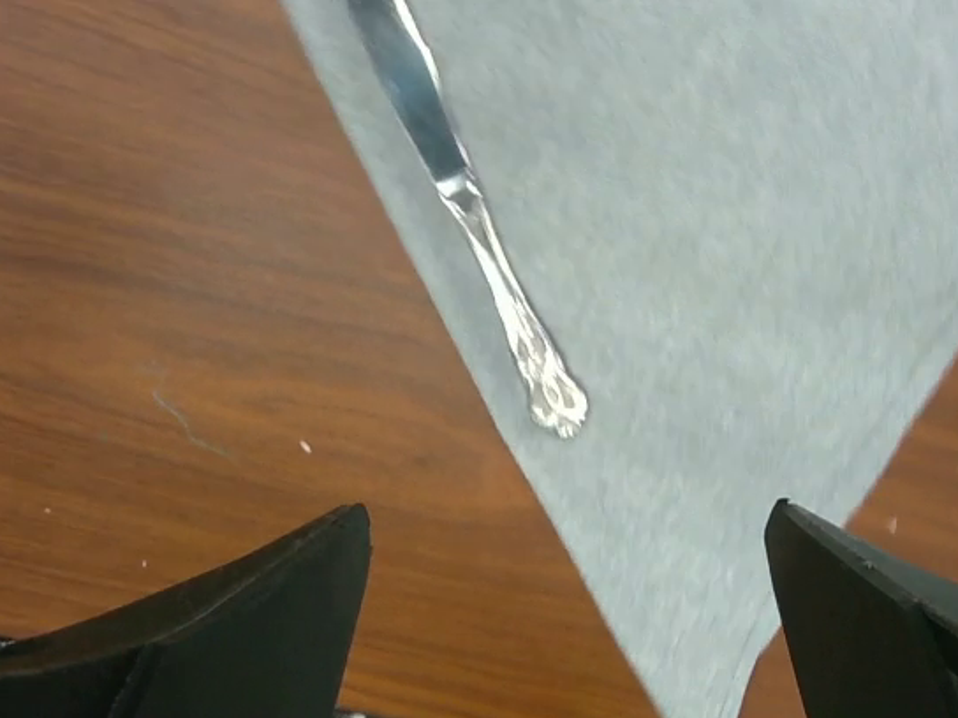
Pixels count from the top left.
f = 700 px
left or right for the knife
left
You're trying to reach the grey napkin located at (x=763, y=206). Move left or right?
right
Give the depth of the grey napkin relative to the camera. I need it in centimeters.
around 27.8cm
